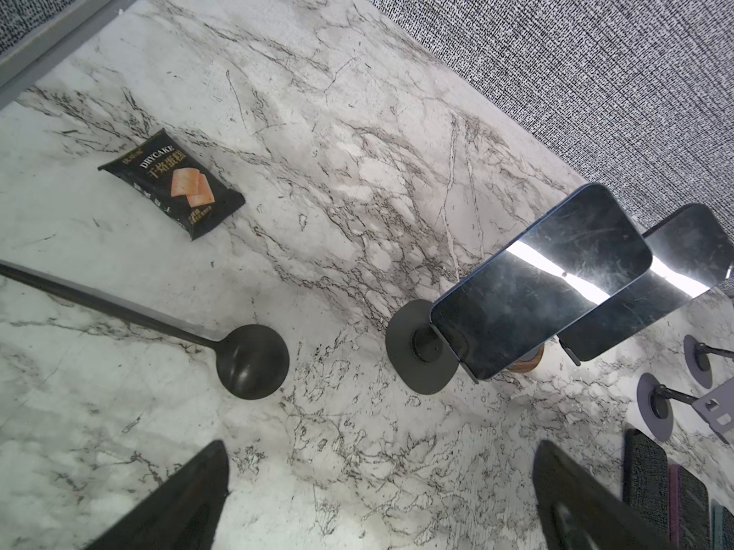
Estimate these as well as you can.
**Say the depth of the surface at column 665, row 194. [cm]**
55.1 cm.

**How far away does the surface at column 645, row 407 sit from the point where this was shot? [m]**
0.412 m.

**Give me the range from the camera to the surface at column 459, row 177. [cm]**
38.8 cm.

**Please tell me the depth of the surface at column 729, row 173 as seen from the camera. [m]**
0.499 m.

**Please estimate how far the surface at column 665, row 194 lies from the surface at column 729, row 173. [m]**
0.080 m.

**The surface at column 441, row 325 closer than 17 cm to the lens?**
No.

